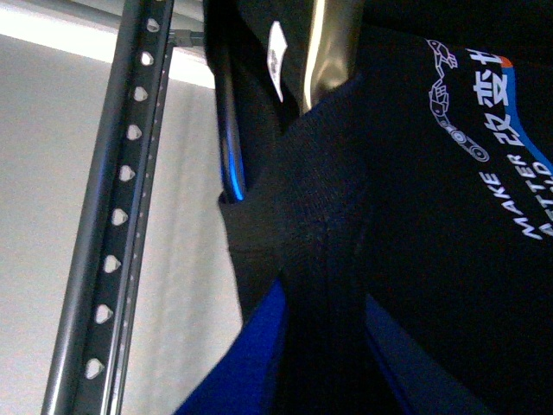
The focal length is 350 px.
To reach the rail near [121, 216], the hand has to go left.
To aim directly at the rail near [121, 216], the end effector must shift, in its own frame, down.
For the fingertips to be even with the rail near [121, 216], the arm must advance 272 millimeters.
